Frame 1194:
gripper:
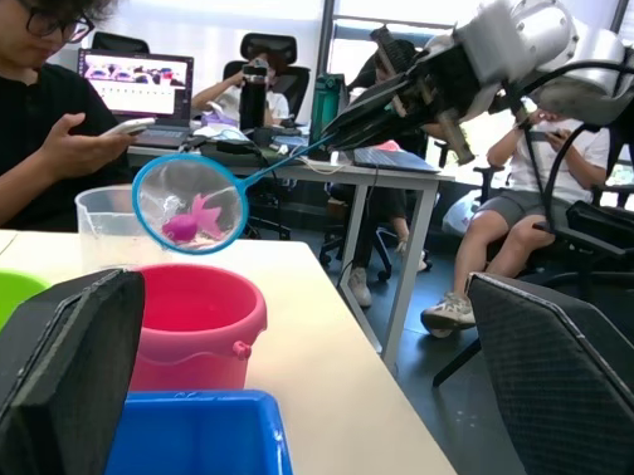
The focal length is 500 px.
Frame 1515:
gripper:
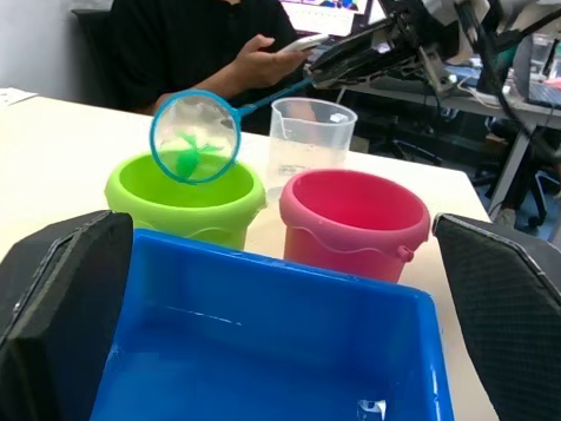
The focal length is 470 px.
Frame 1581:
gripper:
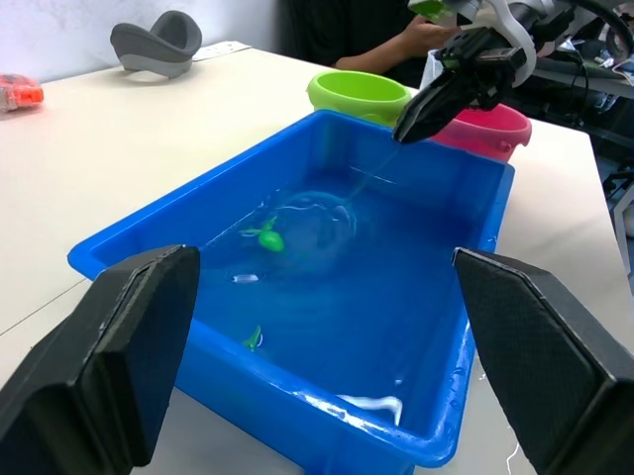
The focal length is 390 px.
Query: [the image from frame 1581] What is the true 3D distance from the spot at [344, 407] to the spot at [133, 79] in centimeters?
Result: 67.7 cm
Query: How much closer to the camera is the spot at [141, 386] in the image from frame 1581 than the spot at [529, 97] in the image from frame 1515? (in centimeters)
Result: 112.7 cm
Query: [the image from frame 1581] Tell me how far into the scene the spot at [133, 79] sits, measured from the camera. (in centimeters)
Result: 64.6 cm
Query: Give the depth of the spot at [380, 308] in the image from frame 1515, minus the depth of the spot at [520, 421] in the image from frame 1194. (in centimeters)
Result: 19.1 cm
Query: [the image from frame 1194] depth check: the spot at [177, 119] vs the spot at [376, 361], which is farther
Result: the spot at [177, 119]
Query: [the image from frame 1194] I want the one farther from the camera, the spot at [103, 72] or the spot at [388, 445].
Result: the spot at [103, 72]
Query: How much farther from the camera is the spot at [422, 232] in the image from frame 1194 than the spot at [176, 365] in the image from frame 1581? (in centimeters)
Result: 130.6 cm
